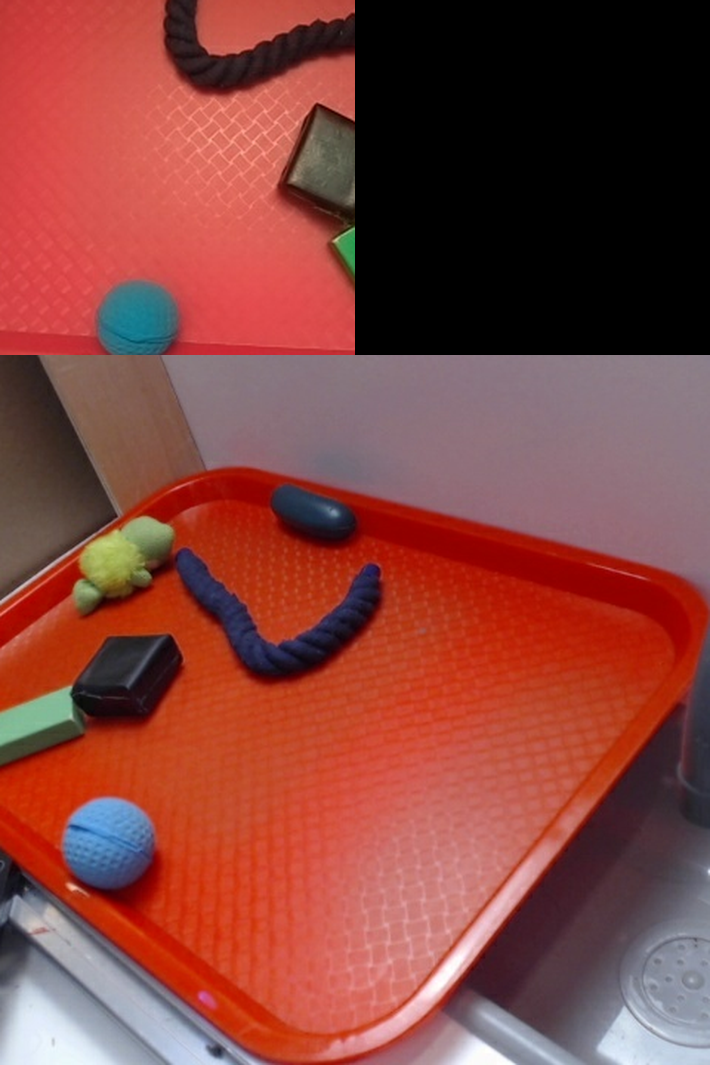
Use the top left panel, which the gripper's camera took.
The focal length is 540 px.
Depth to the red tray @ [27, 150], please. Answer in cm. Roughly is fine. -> about 31 centimetres
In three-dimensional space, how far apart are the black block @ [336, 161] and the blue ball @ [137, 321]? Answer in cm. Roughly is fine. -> about 13 centimetres
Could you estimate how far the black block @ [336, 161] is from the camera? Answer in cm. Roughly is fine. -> about 27 centimetres
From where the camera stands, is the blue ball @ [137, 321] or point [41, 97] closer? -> the blue ball @ [137, 321]
